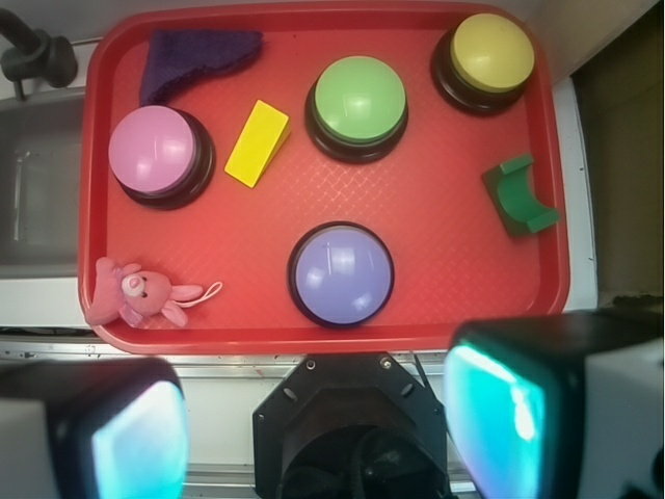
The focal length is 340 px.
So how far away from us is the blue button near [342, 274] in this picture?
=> around 24.7 cm
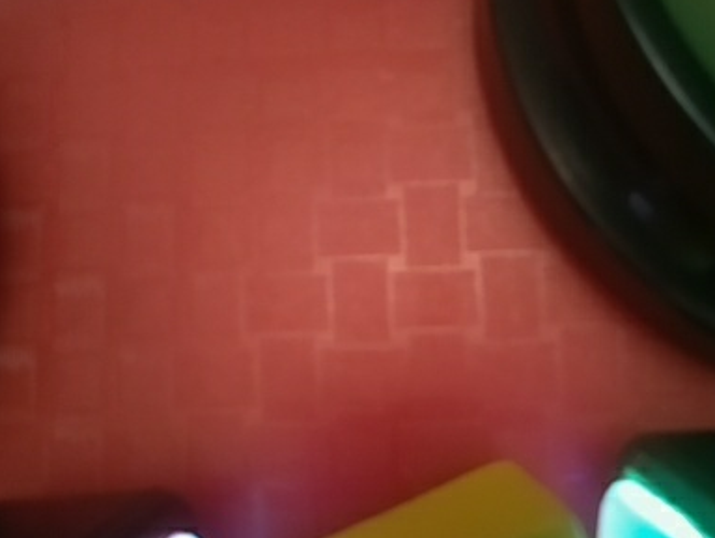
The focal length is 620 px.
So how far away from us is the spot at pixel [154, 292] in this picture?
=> around 7.1 cm
